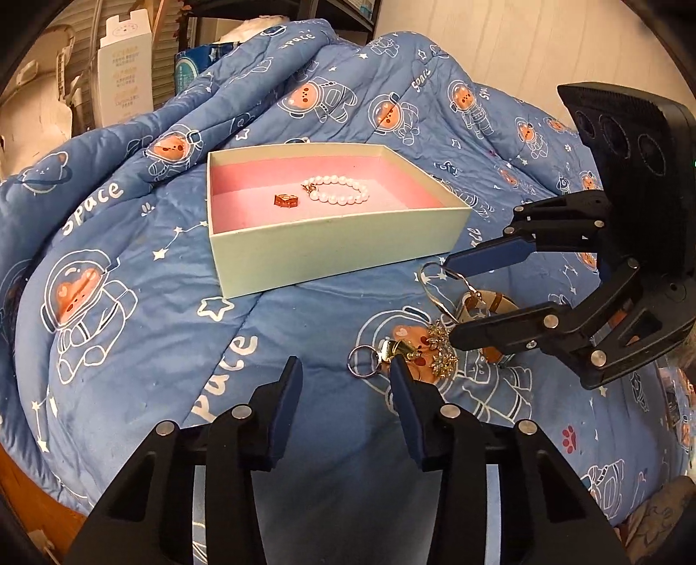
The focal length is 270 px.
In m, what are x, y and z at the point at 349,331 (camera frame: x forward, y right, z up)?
(0.157, 0.001, -0.023)

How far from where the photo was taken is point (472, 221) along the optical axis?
0.285 meters

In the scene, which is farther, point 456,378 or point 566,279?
point 566,279

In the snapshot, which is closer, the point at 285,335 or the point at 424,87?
the point at 285,335

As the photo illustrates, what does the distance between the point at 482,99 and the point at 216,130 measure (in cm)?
55.0

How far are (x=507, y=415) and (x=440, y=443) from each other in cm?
9.3

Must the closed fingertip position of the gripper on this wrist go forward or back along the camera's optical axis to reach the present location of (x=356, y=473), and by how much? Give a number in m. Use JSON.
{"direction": "back", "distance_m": 0.032}

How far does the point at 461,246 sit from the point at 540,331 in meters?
0.168

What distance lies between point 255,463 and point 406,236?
0.171 m

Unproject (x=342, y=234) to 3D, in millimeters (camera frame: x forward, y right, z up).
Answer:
(161, -3, 36)

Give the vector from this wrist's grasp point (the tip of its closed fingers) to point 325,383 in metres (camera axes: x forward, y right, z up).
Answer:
(0.001, -0.011, -0.012)

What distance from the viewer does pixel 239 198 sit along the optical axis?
238 mm

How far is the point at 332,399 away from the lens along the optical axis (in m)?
0.125

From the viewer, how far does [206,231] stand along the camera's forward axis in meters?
0.191

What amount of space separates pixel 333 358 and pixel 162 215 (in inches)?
7.86

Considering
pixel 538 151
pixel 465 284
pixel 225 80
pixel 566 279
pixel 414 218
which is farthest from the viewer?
pixel 538 151

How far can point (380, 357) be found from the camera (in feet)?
0.485

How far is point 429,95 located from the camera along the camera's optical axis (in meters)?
0.381

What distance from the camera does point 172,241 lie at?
0.174m

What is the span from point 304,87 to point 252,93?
0.254 ft

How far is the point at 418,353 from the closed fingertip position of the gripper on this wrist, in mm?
50

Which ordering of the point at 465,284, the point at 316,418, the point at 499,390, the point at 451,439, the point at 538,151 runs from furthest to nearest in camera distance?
the point at 538,151
the point at 465,284
the point at 499,390
the point at 316,418
the point at 451,439

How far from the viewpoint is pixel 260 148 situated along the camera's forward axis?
8.89 inches

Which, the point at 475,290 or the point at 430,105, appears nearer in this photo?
the point at 475,290

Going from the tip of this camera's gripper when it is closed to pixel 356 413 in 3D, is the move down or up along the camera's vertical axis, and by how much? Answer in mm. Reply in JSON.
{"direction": "down", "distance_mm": 25}

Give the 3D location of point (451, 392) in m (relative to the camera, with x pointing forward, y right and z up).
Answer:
(0.138, 0.060, -0.057)

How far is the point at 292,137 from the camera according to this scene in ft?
1.074
